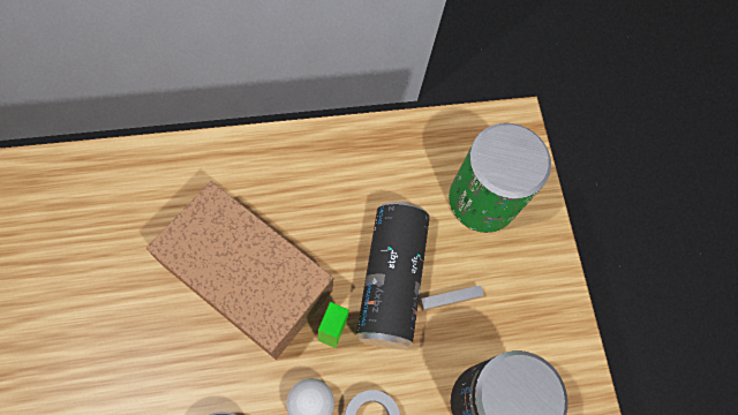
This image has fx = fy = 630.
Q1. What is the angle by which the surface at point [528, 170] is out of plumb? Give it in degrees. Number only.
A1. 90

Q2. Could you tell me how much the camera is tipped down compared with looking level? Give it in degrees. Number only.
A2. 70

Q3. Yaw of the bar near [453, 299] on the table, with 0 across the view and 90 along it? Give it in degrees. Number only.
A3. 14

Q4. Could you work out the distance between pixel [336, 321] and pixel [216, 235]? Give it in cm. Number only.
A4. 13.5

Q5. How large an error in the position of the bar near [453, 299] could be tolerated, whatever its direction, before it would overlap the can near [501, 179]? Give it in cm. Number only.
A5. 5.8

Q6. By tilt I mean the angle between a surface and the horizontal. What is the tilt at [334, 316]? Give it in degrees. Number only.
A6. 0

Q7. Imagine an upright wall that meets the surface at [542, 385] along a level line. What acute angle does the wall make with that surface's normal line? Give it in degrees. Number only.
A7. 0

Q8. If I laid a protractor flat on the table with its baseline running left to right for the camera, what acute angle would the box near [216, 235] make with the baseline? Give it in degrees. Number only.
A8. 38

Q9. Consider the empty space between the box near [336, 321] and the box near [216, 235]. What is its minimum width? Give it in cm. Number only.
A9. 1.3

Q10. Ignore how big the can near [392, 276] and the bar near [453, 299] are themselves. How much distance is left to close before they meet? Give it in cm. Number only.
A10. 0.7

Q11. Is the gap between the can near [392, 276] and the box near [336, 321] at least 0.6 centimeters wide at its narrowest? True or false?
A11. True

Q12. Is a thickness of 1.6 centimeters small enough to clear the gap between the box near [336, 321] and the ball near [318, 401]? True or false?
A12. True

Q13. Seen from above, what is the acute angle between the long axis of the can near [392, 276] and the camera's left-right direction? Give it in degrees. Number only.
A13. 81

